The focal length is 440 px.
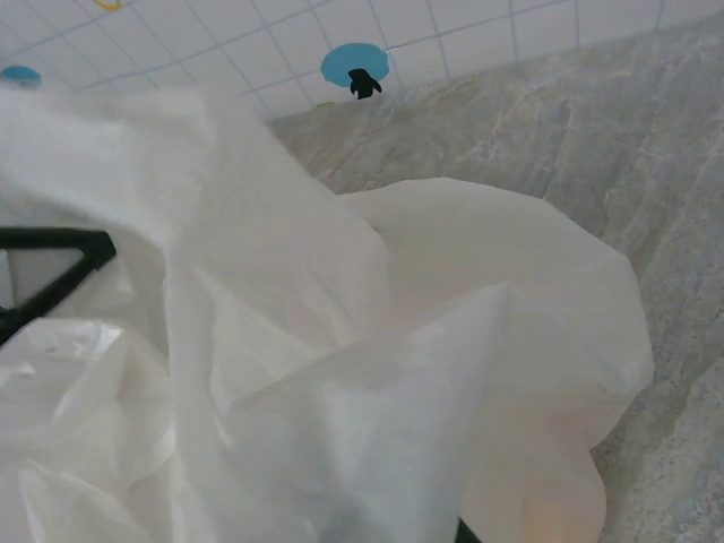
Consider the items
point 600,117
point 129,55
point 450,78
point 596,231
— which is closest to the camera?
point 596,231

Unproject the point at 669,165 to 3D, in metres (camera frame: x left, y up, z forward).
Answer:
(-0.231, 0.081, 0.333)

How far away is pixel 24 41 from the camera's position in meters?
0.613

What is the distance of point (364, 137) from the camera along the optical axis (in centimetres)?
50.8

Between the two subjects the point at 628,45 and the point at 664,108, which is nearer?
the point at 664,108

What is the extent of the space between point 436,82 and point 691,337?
370 millimetres

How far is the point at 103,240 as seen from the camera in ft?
0.708

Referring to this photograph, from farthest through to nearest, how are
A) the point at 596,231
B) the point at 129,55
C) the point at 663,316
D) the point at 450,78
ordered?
the point at 129,55 > the point at 450,78 > the point at 596,231 > the point at 663,316

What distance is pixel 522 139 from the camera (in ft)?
1.335

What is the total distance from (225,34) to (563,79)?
0.393 m

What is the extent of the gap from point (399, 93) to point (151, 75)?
363 millimetres

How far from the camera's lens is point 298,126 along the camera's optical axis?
1.901 ft

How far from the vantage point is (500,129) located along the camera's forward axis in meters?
0.425

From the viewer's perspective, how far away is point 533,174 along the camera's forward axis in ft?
1.253

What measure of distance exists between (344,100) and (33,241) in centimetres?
45.3

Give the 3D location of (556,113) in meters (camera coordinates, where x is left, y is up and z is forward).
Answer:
(-0.175, 0.146, 0.406)

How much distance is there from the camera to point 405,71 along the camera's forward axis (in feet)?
1.733

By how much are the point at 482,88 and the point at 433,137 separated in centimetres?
7.6

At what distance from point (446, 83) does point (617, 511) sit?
43.0 centimetres

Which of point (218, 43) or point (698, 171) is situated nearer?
point (698, 171)

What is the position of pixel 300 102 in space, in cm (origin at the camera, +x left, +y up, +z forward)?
(9.0, 23.3, 60.6)

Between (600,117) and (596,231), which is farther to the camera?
(600,117)

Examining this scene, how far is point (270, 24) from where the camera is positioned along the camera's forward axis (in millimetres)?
510
